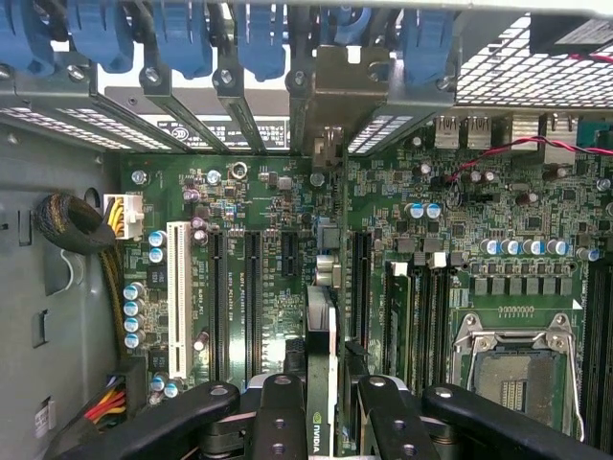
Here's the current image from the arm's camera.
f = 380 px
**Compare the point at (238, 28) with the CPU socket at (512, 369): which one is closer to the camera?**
the point at (238, 28)

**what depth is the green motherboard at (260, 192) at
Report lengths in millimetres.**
214 mm

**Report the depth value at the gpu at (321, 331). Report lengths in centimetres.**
13.1 cm

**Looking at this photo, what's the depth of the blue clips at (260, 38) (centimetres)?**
9.1 cm

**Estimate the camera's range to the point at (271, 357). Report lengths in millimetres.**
220 mm

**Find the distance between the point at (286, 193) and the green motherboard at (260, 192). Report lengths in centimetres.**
1.5 cm

